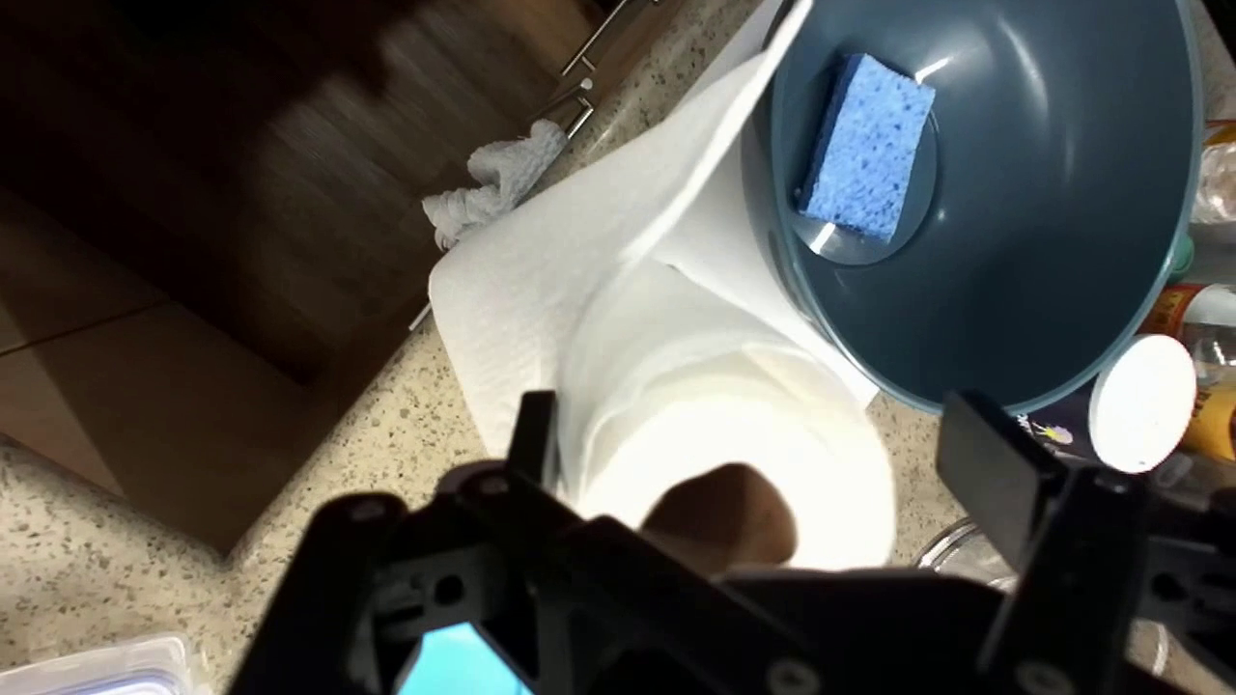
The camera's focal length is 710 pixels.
### Give an estimate of the distance between the blue sponge at (x=852, y=194) and the large blue-grey bowl at (x=997, y=310). Report lengths in inches. Leave out the unit.
4.8

### How long is the blue sponge in actual size (inches)? Leave out the unit.
4.0

